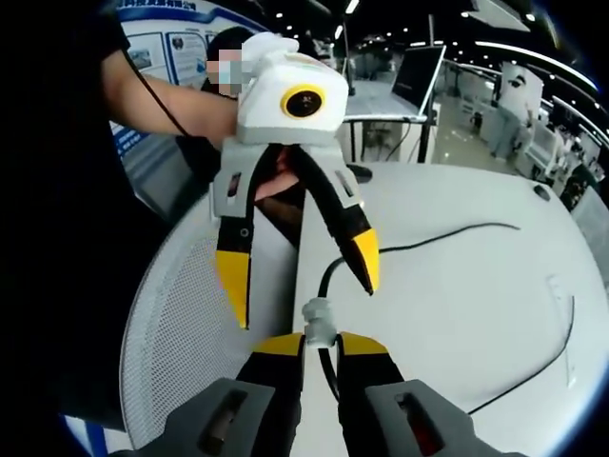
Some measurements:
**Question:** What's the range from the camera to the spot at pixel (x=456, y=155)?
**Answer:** Around 83.8 inches.

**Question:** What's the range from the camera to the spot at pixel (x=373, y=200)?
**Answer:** Around 17.0 inches.

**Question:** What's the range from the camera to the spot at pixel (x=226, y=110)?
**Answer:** Around 6.3 inches.

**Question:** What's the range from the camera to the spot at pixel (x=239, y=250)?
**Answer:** Around 4.7 inches.

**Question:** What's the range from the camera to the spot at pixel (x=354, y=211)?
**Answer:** Around 5.7 inches.

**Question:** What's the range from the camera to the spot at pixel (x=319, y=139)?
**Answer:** Around 5.5 inches.

